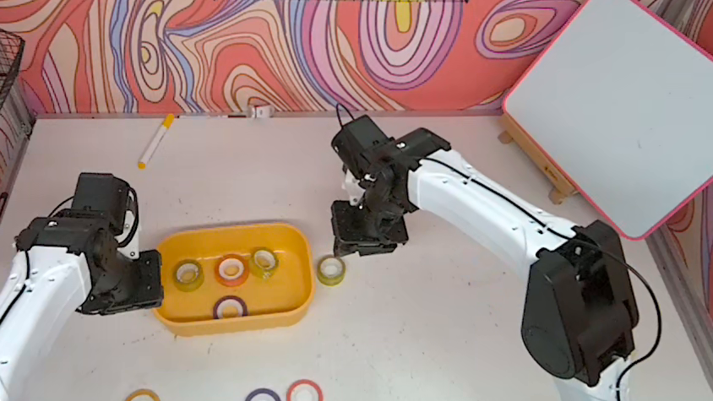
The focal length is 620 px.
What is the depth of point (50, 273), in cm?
55.4
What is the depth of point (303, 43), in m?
1.147
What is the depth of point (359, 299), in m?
0.968
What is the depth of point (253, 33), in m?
1.128
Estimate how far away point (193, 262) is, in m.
1.000
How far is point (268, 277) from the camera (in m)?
0.985
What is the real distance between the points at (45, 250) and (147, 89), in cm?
68.2
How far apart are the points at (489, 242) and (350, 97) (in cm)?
67.4
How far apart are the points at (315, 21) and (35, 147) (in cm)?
59.6
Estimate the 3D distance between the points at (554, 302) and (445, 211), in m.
0.151
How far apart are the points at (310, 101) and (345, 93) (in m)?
0.073
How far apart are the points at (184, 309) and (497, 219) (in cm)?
54.6
